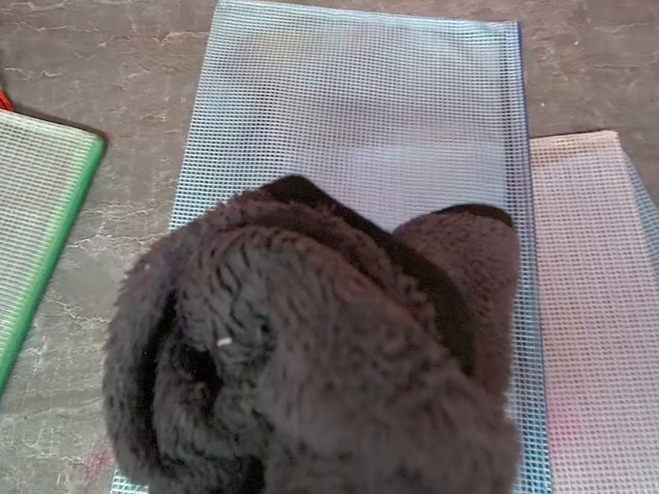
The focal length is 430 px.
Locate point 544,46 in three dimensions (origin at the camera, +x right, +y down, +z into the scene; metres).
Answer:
(0.169, -0.148, 0.323)

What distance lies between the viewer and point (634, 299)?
275 mm

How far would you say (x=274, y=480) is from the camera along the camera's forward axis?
0.211 ft

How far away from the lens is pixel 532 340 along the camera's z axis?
269mm

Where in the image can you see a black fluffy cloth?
(318,366)

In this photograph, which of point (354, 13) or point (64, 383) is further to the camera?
point (354, 13)

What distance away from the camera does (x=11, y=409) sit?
0.845ft

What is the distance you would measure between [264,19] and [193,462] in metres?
0.32

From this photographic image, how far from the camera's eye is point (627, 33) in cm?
32.5

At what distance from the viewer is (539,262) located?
0.28 meters

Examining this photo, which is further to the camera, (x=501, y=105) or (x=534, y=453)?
(x=501, y=105)

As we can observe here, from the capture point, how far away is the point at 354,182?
11.61 inches

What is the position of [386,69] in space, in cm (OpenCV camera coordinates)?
(4.4, -12.9, 31.8)

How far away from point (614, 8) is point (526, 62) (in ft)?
0.31

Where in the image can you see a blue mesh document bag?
[356,104]

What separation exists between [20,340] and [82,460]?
0.08 metres

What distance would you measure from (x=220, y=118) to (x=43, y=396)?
0.20 m

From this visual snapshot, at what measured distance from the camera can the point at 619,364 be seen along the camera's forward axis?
26.6 centimetres

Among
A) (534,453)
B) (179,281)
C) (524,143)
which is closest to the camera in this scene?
(179,281)
